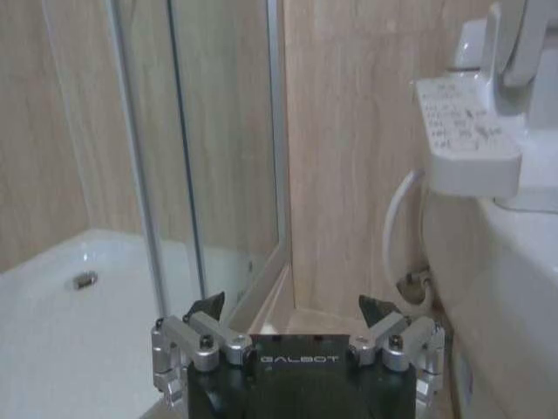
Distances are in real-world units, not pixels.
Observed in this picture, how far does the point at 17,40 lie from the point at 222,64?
72.1 centimetres

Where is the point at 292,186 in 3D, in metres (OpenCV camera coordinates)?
(0.033, -0.051, 0.701)

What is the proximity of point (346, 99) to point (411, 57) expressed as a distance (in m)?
0.139

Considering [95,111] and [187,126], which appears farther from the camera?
[95,111]

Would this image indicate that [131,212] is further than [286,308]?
Yes

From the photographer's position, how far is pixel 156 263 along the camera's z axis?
0.435 metres

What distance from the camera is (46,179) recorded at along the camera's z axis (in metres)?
0.923

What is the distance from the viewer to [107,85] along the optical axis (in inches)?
33.91

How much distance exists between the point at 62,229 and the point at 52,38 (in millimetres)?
456

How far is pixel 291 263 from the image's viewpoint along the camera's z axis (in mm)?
738

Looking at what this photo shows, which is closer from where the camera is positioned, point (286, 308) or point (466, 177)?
point (466, 177)

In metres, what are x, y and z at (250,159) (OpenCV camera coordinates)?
(-0.069, -0.100, 0.692)

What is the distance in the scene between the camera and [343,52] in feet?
2.011

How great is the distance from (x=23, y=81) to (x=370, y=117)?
1000mm

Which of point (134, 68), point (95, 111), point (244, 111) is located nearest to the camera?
point (134, 68)

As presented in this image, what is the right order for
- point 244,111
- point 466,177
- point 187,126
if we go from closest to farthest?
point 466,177 → point 187,126 → point 244,111

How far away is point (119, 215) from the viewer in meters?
0.951

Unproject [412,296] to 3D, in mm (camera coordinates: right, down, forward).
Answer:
(300, 138, 633)

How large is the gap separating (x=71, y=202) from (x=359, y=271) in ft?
3.156

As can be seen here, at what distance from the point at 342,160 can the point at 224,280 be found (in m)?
0.329

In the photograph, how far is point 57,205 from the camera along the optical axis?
95.3cm

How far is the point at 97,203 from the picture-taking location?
96.4cm

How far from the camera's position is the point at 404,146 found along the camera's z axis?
61.0 cm
